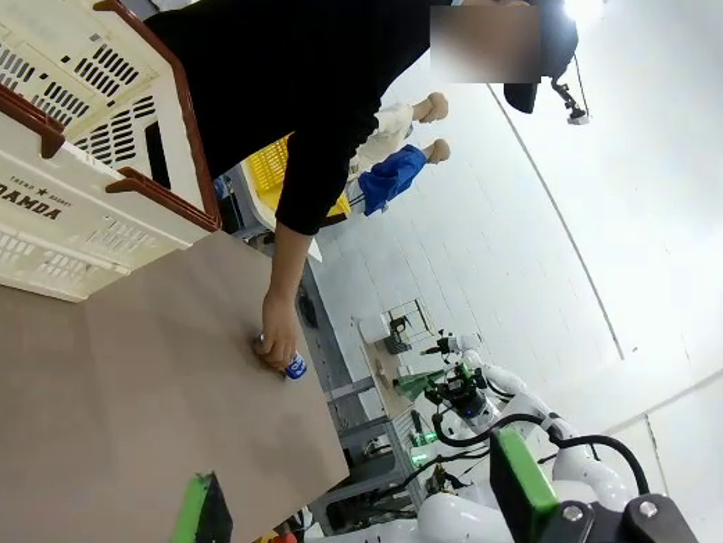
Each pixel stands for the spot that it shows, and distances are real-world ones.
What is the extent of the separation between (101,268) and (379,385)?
2062 millimetres

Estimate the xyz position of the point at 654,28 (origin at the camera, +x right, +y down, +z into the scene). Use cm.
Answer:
(261.5, -216.8, 357.8)

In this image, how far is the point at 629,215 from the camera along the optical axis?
11.735 feet

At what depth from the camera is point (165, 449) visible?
58.4cm

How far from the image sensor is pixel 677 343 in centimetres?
335.1

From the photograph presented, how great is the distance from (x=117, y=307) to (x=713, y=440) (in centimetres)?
422.9

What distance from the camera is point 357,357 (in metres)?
4.023

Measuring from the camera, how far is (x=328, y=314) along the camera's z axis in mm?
4136

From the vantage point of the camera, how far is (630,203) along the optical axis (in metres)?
3.584

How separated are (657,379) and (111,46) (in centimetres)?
400.2

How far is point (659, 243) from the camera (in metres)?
3.484

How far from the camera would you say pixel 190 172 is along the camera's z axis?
1.606ft

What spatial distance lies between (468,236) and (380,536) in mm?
3191

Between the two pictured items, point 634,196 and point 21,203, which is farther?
point 634,196

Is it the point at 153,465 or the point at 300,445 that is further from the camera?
the point at 300,445

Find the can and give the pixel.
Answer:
[293, 368]

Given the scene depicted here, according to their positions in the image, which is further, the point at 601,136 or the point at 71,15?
the point at 601,136

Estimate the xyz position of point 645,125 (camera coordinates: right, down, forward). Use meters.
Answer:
(2.351, -1.216, 3.585)
